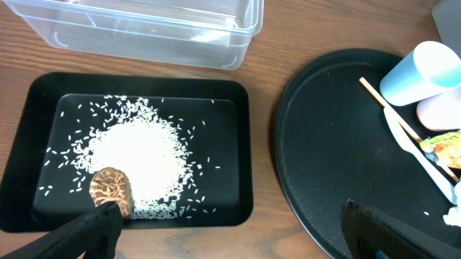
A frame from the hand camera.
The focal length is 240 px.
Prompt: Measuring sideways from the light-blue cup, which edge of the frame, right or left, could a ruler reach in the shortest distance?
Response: right

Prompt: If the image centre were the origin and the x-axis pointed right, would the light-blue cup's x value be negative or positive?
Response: positive

